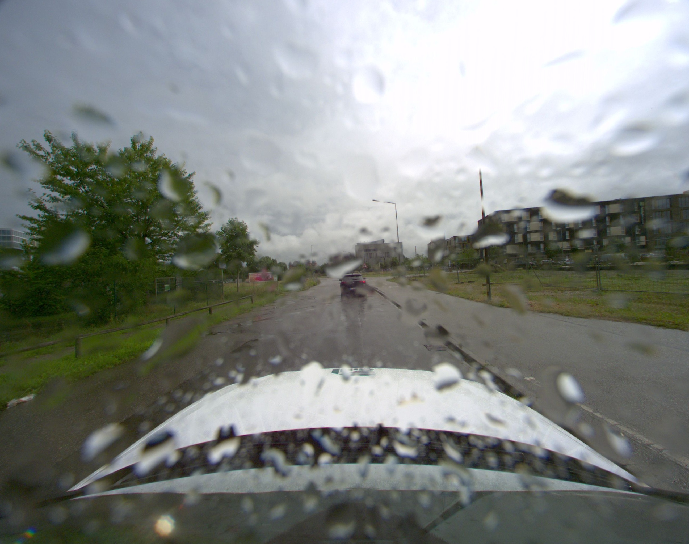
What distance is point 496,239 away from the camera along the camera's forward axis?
74.3m

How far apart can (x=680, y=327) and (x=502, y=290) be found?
9.14 metres

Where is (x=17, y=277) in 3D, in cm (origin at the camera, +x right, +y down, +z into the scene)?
(-1987, 41, 1542)

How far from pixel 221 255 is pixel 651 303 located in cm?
2493

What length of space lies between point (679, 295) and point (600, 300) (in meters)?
2.90

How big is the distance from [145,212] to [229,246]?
943cm

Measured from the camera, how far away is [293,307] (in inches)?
509

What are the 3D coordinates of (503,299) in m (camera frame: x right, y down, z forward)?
(6.02, 1.11, 10.07)

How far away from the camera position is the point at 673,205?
66.0 metres

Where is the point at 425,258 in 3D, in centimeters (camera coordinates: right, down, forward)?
(2321, -369, 7851)

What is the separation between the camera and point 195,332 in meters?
8.42

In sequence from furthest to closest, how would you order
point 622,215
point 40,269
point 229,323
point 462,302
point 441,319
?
point 622,215 → point 40,269 → point 462,302 → point 229,323 → point 441,319

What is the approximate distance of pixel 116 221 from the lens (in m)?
11.9

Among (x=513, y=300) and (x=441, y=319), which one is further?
(x=513, y=300)

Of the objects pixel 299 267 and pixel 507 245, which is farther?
pixel 507 245

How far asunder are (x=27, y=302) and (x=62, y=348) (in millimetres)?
13895

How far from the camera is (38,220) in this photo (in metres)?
12.0

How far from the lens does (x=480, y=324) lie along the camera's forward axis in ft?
21.2

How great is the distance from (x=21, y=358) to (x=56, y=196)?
8752mm

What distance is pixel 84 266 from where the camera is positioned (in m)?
9.91

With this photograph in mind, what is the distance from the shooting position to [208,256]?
55.9 feet

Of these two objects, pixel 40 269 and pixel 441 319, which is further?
pixel 40 269

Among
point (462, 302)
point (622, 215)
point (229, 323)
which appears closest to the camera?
point (229, 323)
